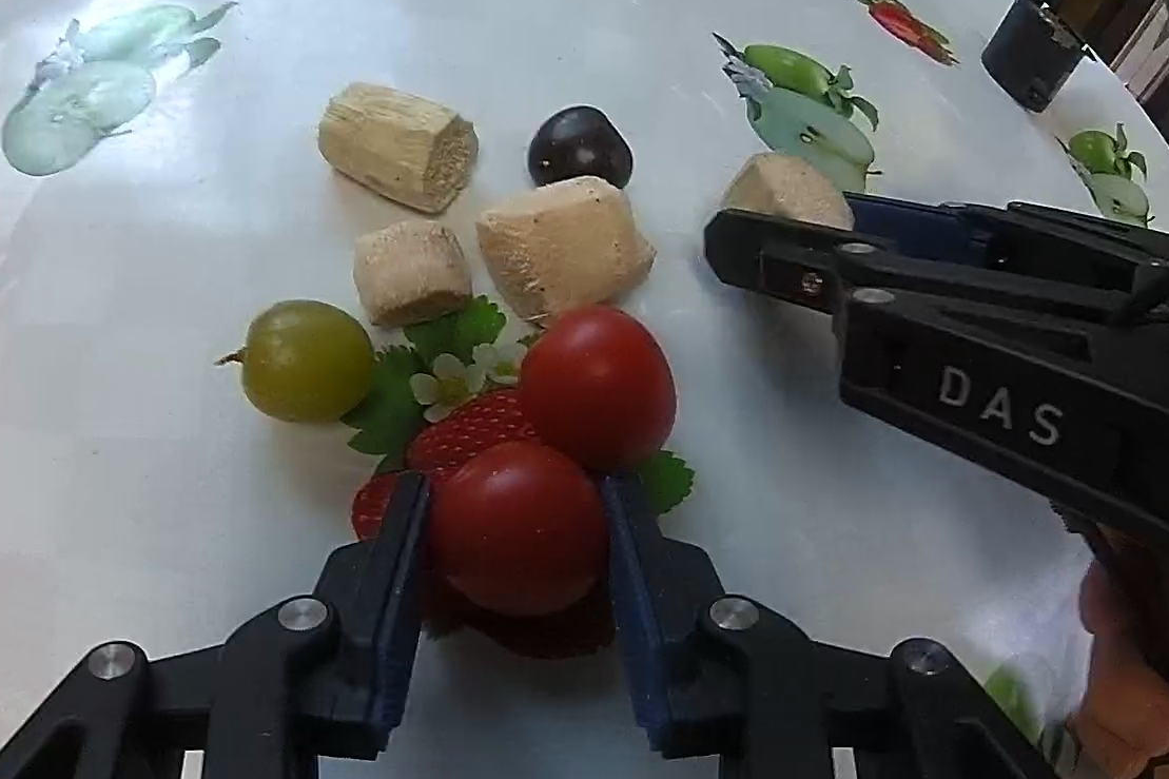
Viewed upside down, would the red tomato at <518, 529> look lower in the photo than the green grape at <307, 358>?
No
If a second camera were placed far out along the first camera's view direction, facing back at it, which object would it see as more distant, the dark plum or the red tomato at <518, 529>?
The red tomato
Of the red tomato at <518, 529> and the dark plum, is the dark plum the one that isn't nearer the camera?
Yes
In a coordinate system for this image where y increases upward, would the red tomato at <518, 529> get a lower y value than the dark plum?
Yes
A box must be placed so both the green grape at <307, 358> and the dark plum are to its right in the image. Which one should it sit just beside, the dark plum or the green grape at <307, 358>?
The green grape
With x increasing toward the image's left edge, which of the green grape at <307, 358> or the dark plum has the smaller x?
The dark plum
